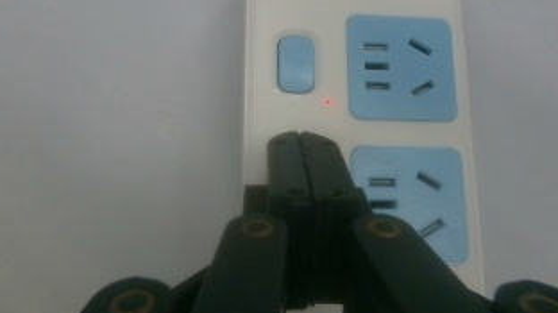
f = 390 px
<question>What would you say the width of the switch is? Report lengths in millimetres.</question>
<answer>11 millimeters</answer>
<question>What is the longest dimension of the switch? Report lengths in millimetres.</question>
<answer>18 millimeters</answer>
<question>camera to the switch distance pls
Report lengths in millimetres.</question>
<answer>120 millimeters</answer>
